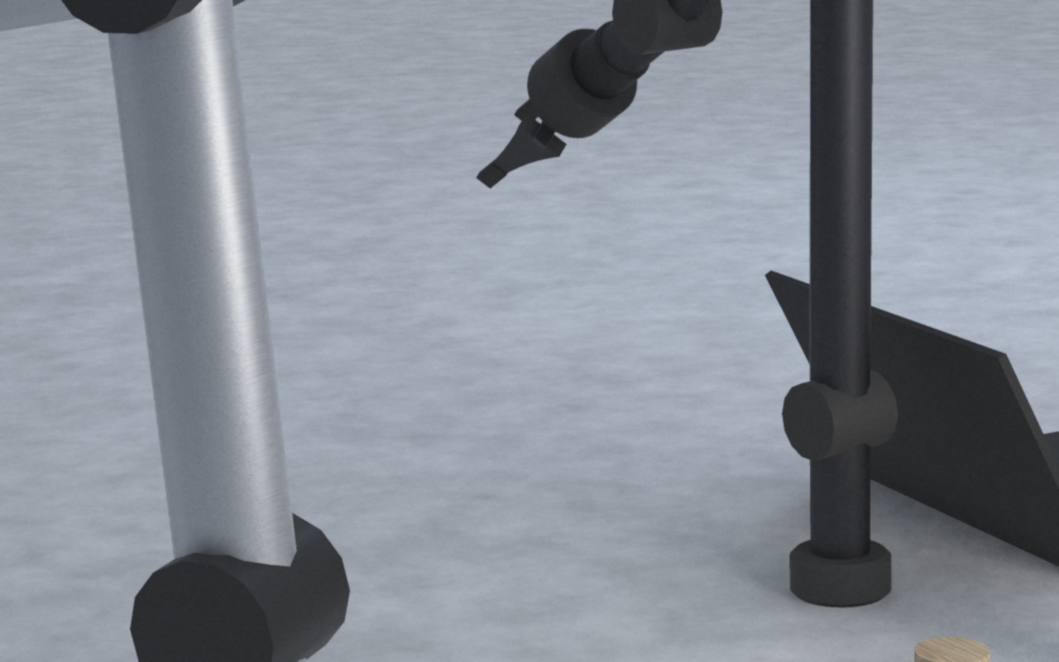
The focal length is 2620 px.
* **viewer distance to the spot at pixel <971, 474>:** 217 centimeters
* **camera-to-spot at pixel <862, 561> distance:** 205 centimeters
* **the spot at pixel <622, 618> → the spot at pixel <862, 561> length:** 19 centimeters
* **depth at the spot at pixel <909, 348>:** 213 centimeters
